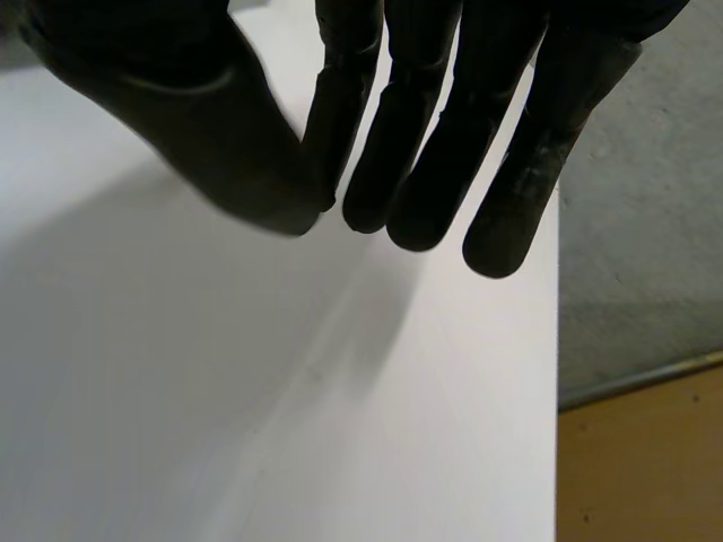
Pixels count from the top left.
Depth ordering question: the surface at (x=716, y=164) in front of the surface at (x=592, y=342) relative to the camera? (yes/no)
yes
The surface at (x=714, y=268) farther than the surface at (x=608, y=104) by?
9.0 cm
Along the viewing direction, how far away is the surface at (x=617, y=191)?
65.1 cm
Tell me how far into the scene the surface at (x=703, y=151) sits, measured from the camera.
58.2 cm
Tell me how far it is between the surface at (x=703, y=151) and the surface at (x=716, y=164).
2.6 cm
